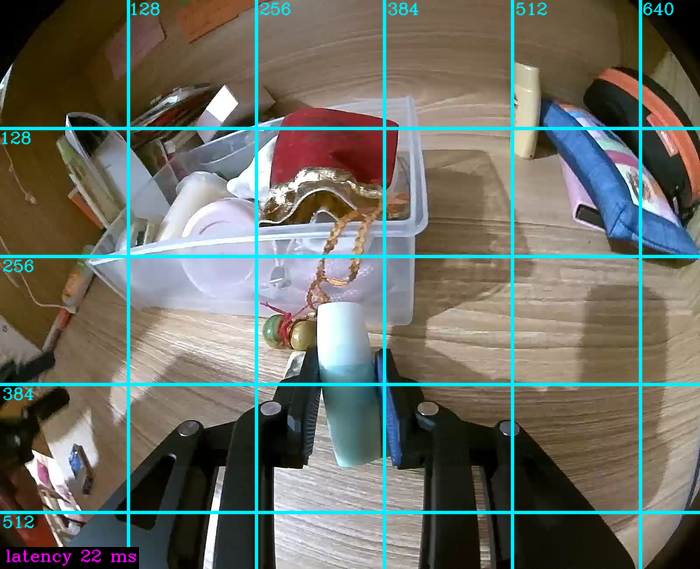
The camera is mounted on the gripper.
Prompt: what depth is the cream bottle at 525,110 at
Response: The camera depth at the cream bottle at 525,110 is 16.6cm.

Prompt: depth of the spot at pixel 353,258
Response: The spot at pixel 353,258 is at a depth of 9.5cm.

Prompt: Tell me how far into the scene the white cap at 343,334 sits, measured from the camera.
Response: The camera's distance to the white cap at 343,334 comes out to 10.9cm.

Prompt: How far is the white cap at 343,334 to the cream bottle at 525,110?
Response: A straight line from the white cap at 343,334 to the cream bottle at 525,110 would be 25.6cm long.

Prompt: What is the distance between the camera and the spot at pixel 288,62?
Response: The image puts the spot at pixel 288,62 at a depth of 22.2cm.

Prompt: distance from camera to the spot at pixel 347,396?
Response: The camera is separated from the spot at pixel 347,396 by 10.1cm.

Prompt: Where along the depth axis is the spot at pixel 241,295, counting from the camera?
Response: The spot at pixel 241,295 appears at a camera distance of 14.5cm.

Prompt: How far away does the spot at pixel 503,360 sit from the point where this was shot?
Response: From where the picture was taken, the spot at pixel 503,360 is about 11.6cm away.

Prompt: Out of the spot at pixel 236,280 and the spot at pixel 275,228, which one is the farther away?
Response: Of the pair the spot at pixel 236,280 and the spot at pixel 275,228, the one farther out is the spot at pixel 236,280.

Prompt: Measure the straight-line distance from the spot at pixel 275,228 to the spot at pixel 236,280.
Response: The actual distance between the spot at pixel 275,228 and the spot at pixel 236,280 is close to 5.0cm.

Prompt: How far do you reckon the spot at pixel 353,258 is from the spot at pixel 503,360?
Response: The distance from the spot at pixel 353,258 to the spot at pixel 503,360 is 9.2cm.

